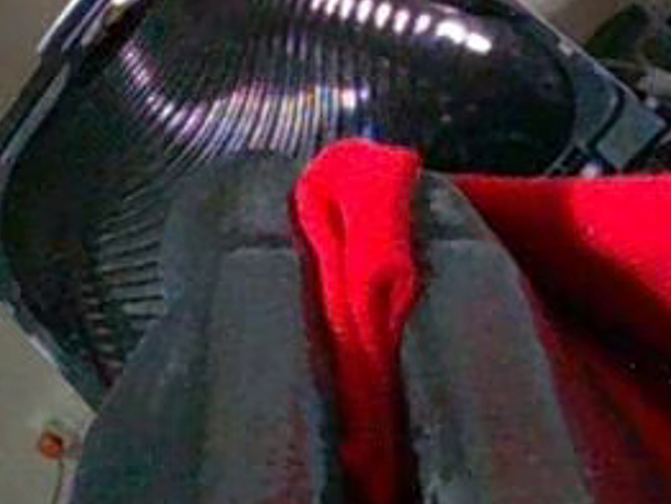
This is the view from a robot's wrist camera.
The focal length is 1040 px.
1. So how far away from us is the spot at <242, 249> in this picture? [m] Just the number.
0.072
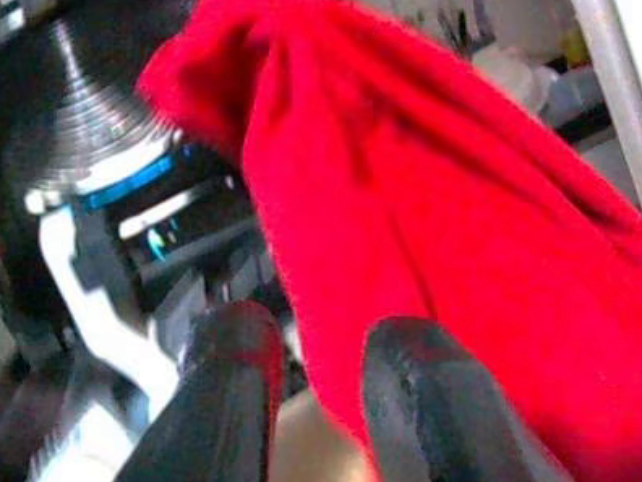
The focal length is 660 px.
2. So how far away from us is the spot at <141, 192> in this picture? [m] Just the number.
0.812
